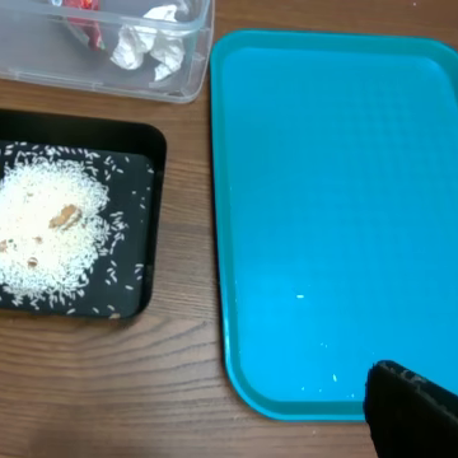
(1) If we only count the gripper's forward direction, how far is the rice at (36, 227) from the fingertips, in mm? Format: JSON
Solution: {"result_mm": 270}
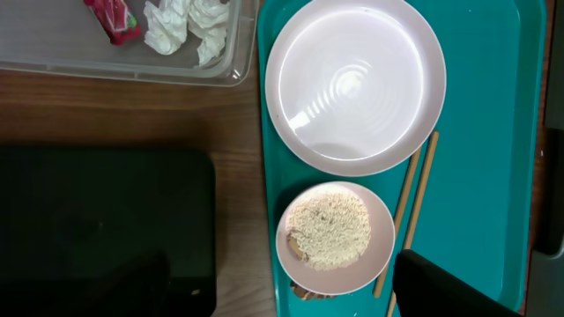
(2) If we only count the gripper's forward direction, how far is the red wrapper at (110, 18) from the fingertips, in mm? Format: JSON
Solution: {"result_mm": 208}
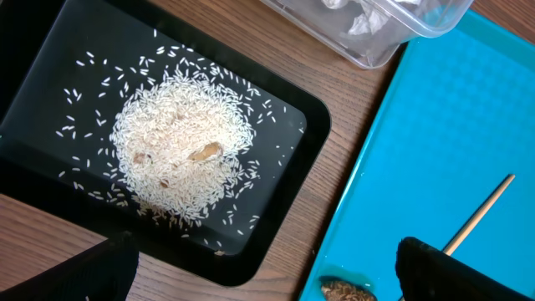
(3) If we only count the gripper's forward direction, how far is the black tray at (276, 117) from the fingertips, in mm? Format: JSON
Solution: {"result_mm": 186}
